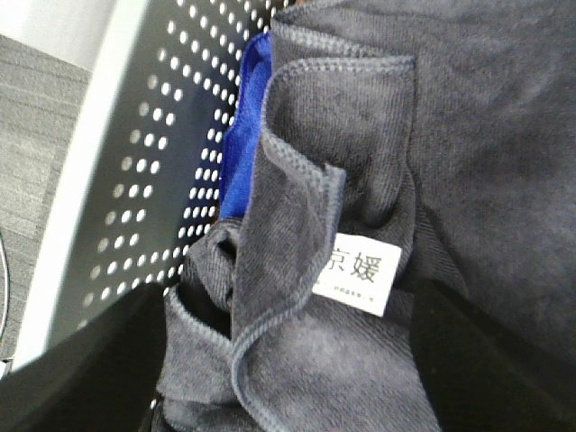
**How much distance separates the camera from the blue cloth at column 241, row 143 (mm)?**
222

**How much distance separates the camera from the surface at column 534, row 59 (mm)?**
174

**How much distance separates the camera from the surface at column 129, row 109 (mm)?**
150

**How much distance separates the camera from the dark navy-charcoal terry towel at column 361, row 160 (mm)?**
180

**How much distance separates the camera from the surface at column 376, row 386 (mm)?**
165

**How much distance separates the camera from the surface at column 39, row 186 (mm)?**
1135

